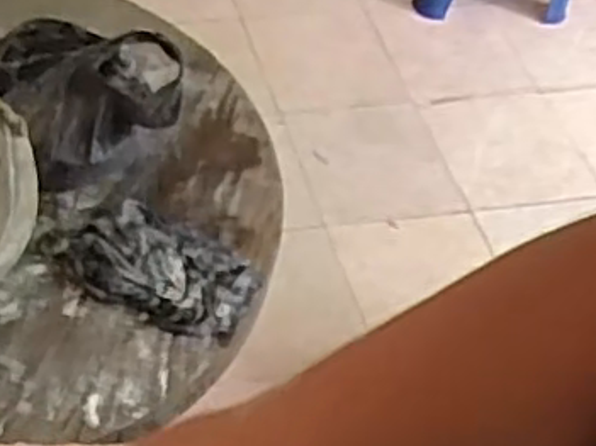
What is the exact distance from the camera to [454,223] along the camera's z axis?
204.9 cm

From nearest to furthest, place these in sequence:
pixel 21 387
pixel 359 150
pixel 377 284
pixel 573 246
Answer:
1. pixel 573 246
2. pixel 21 387
3. pixel 377 284
4. pixel 359 150

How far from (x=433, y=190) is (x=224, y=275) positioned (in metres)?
1.29

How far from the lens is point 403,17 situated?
2476mm

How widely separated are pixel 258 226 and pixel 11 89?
0.845 feet

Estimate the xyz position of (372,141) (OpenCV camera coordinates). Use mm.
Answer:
(155, -173, 2195)

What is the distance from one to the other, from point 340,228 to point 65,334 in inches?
46.24

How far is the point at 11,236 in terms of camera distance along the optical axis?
672 millimetres

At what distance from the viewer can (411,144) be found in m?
2.21

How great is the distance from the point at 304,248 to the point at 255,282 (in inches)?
42.12

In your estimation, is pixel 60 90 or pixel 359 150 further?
pixel 359 150

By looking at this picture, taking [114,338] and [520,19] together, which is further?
[520,19]

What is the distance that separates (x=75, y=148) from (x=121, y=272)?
11.7 cm

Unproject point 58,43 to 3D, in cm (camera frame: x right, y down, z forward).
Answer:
(-22.8, -17.2, 94.9)

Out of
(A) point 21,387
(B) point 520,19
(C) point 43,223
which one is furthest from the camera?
(B) point 520,19

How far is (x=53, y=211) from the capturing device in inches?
35.40

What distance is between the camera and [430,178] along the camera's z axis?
214.9cm

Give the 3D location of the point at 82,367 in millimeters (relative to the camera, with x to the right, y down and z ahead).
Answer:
(-171, 115, 797)

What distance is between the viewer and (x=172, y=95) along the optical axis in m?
0.90

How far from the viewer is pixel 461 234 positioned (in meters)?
2.06

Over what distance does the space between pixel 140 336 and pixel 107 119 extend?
0.19 m

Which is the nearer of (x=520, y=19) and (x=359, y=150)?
(x=359, y=150)

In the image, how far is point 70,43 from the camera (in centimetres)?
95.6
